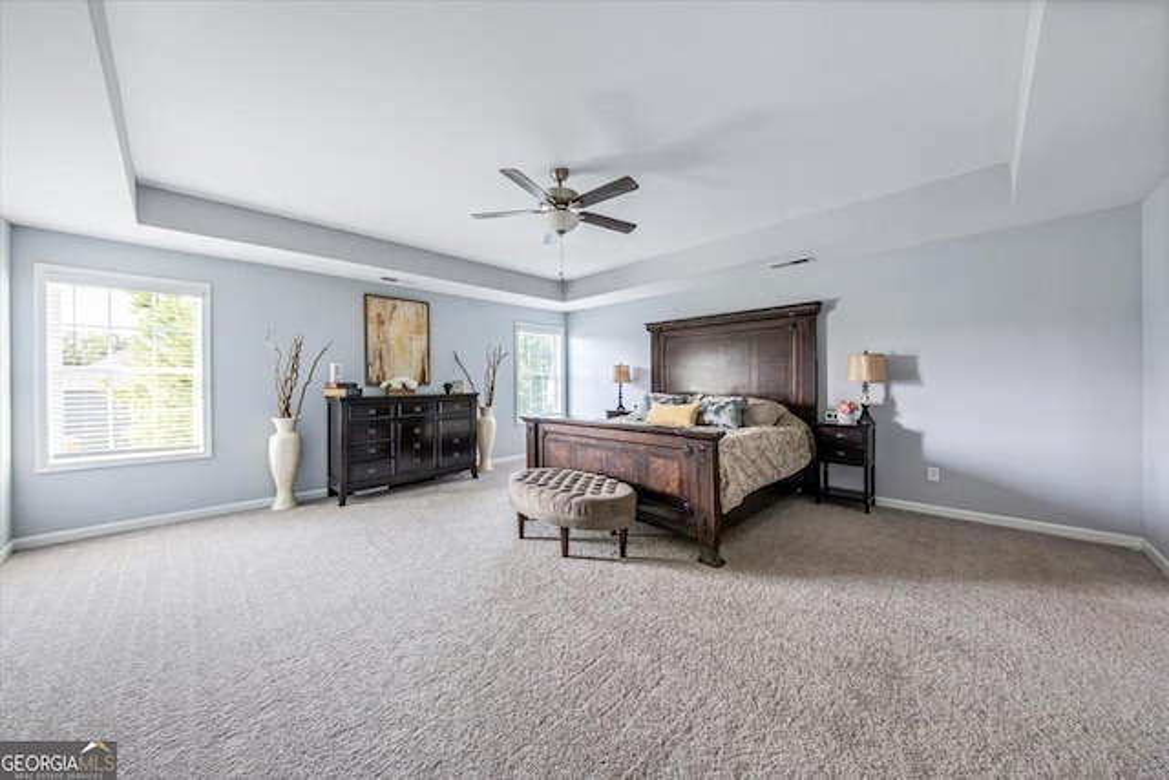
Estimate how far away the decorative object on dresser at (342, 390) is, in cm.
463.3
